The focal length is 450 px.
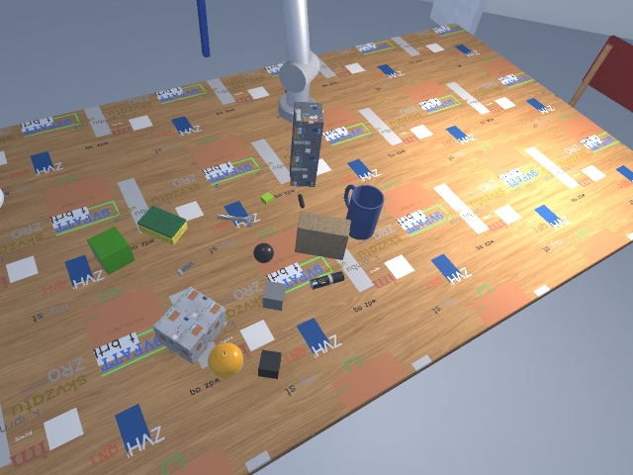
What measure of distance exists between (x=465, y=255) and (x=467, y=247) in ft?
0.082

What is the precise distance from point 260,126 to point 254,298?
1.758ft

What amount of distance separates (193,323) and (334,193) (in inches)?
18.92

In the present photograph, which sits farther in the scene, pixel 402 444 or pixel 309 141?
pixel 402 444

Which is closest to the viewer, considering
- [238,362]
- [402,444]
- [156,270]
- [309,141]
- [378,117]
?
[238,362]

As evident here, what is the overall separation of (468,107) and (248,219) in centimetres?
81.0

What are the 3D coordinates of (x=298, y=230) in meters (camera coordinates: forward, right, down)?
(0.919, -0.037, -0.015)

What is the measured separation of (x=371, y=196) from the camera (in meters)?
0.998

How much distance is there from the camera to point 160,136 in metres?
1.163

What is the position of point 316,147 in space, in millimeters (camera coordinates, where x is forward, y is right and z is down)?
(1007, 1, -200)

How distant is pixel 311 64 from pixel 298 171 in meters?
0.302

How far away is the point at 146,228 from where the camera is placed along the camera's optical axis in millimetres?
948

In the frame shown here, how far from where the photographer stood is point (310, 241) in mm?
944

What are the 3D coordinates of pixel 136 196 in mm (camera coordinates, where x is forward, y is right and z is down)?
(1032, -410, -94)

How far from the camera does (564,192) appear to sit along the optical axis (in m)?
1.186

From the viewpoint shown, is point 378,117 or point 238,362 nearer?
point 238,362

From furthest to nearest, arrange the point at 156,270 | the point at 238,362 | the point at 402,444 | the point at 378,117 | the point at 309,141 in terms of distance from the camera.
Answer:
the point at 402,444, the point at 378,117, the point at 309,141, the point at 156,270, the point at 238,362

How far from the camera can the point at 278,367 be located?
2.567ft

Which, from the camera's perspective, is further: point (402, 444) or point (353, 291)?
point (402, 444)

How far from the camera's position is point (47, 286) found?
0.871 m

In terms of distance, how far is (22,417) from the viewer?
72.6 centimetres

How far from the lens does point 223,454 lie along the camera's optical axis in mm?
722

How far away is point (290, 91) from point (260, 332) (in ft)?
2.189
